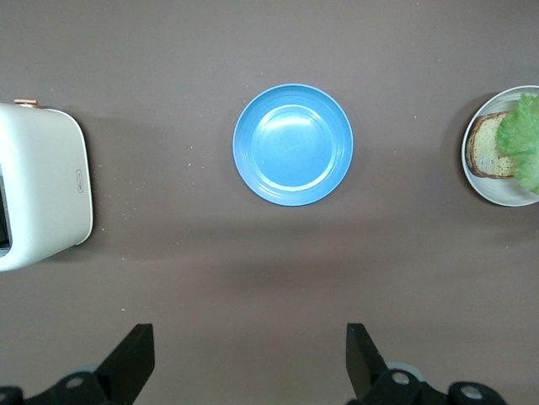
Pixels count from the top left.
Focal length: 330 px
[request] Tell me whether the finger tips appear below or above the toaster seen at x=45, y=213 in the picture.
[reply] Below.
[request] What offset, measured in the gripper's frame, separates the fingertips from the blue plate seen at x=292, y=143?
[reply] 44 millimeters to the right; 133 millimeters up; 406 millimeters forward.
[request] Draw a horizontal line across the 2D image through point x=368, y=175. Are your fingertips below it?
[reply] Yes.
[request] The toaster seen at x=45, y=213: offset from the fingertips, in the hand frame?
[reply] 306 millimeters to the left; 27 millimeters up; 290 millimeters forward.
